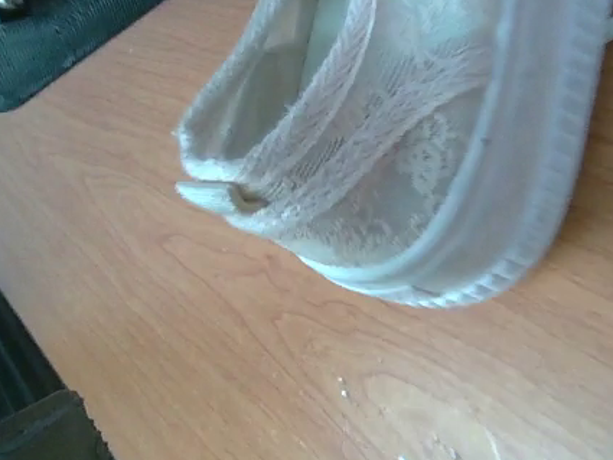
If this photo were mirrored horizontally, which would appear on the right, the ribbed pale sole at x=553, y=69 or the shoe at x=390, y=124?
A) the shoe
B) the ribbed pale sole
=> A
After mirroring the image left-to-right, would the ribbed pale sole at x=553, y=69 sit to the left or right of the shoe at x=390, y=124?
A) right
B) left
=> B
